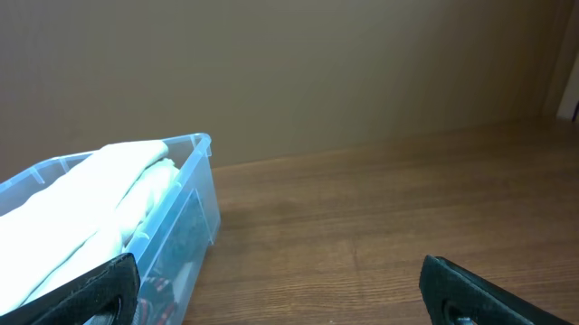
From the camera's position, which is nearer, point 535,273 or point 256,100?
point 535,273

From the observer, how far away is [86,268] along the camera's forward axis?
0.221m

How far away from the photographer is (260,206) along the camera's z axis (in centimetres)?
47.8

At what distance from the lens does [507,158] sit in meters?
0.477

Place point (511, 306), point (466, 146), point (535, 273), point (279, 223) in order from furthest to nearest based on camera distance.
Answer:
point (466, 146)
point (279, 223)
point (535, 273)
point (511, 306)

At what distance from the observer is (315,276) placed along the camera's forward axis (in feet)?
1.077

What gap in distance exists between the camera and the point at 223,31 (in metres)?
0.515

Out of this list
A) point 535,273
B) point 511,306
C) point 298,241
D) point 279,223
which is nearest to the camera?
point 511,306

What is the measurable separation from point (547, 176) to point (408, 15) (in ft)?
1.088

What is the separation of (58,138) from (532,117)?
3.232 ft

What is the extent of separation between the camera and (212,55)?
21.00 inches

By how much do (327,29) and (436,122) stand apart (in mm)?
291

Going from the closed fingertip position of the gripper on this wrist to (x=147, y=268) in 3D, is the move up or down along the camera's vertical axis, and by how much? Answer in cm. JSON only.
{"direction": "down", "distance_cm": 4.9}

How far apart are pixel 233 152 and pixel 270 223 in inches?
9.47

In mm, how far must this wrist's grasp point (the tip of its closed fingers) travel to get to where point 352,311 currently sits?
227

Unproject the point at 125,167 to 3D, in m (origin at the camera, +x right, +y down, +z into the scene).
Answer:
(-0.195, 0.007, 0.352)

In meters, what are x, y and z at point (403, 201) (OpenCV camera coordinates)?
(0.169, 0.059, 0.423)

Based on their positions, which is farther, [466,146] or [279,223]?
[466,146]

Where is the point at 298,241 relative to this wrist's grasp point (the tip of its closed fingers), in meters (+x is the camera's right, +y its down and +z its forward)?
(0.015, 0.071, 0.291)

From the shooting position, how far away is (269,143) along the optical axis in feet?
2.017

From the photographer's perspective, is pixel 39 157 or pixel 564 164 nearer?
pixel 564 164

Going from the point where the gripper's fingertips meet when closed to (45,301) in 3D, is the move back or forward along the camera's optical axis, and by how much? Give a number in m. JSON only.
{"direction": "back", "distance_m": 0.033}

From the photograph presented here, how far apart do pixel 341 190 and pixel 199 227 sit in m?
0.228

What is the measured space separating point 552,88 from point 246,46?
0.592 metres

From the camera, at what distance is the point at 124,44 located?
1.722 ft

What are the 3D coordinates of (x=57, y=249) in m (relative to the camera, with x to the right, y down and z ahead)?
(-0.188, 0.072, 0.238)

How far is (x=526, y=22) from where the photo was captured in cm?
51.2
